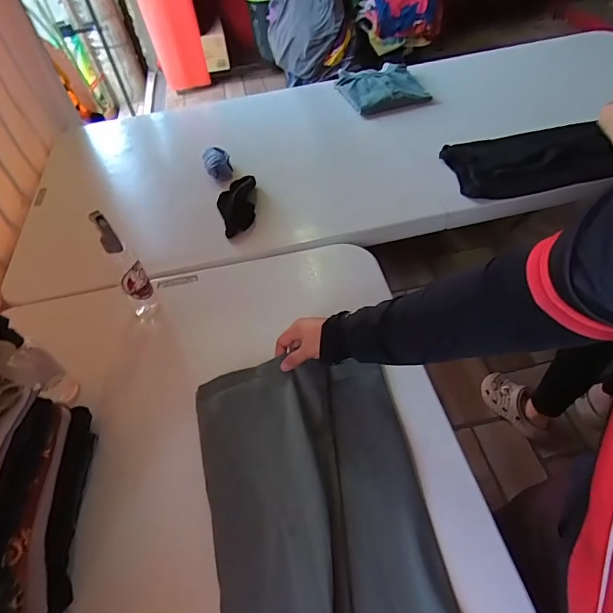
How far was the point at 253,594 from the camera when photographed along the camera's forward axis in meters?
0.447

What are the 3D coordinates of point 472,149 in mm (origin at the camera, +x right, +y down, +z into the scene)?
(380, -359, 971)

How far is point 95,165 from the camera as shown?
4.746 ft

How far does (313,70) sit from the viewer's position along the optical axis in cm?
251.7

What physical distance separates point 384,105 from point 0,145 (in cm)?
96.2

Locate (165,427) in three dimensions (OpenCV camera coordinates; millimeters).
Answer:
(-215, 185, 649)

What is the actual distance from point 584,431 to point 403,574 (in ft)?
3.505

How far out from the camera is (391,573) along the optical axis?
1.506 ft

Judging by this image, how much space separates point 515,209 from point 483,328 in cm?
58.1

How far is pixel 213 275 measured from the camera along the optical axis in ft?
2.655

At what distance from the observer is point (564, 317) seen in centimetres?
34.0

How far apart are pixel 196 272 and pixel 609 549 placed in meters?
0.708

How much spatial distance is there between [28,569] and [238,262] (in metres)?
0.554

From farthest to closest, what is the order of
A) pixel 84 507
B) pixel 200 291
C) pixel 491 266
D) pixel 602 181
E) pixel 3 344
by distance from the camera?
pixel 602 181 → pixel 200 291 → pixel 84 507 → pixel 3 344 → pixel 491 266

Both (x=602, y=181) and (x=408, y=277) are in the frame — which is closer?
(x=602, y=181)

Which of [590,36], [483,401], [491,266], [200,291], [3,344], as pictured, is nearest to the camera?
[491,266]

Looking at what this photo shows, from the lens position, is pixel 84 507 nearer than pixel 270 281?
Yes

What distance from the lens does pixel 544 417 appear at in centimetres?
120.6

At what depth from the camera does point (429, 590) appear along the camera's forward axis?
0.452m

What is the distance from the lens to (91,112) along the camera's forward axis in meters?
1.575

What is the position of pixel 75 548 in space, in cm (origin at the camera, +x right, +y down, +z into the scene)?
(-27.6, 28.9, 50.7)

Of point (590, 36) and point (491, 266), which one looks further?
point (590, 36)

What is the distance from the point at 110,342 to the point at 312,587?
0.492 meters
